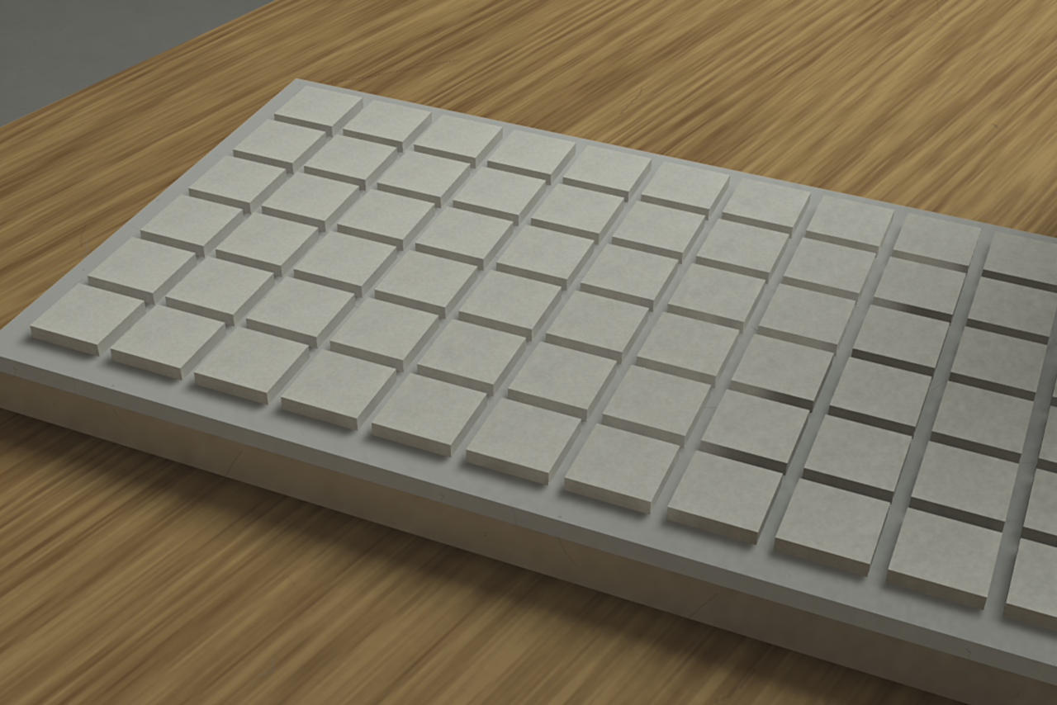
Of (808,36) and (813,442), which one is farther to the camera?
(808,36)

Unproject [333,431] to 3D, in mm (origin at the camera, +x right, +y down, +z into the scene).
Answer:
(-36, 15, 278)

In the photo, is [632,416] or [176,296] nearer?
[632,416]

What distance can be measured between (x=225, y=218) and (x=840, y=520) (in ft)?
0.499

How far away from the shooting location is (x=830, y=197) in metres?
0.339

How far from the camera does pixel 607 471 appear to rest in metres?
0.265

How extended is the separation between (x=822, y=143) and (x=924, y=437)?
0.135m

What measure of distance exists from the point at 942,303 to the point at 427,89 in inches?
6.62

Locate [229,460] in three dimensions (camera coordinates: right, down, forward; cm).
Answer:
(-5.6, 2.0, 28.3)

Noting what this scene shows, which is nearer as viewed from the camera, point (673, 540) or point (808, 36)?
point (673, 540)

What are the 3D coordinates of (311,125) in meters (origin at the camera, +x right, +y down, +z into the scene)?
(-0.053, -0.055, 0.366)

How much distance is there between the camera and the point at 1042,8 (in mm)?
459

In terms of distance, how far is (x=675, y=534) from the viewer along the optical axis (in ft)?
0.844

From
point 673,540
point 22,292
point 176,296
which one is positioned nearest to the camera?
point 673,540

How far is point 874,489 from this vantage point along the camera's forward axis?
0.863ft

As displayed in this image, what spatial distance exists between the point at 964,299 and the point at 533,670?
0.126 metres

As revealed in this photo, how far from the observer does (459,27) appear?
0.446 metres

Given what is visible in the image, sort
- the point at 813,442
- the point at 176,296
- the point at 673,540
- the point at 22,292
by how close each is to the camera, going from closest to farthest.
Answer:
1. the point at 673,540
2. the point at 813,442
3. the point at 176,296
4. the point at 22,292

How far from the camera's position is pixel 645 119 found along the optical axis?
0.402m

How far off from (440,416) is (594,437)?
29mm

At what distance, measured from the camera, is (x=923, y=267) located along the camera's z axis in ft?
1.040

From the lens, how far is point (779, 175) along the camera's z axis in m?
0.380

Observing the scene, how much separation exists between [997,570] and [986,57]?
0.225 m
